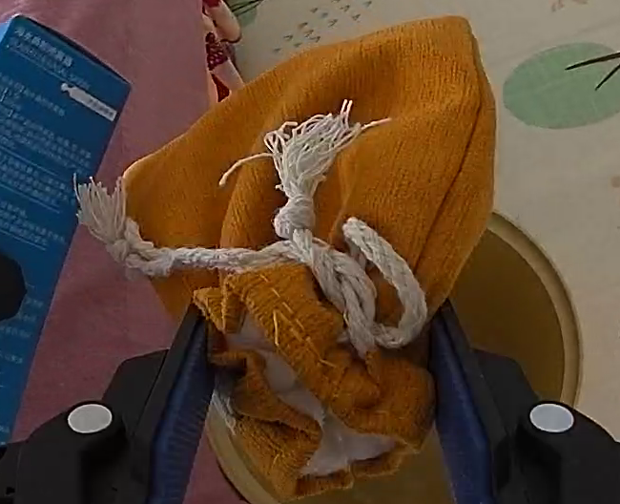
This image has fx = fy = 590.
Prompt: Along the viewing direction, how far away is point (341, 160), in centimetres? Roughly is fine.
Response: 12 cm

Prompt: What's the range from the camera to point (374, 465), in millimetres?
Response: 114 mm

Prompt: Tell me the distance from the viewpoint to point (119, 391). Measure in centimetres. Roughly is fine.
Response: 9 cm

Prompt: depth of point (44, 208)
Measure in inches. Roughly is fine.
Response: 6 in

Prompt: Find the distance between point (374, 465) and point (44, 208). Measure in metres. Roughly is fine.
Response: 0.11 m

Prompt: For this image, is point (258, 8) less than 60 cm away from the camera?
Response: nope

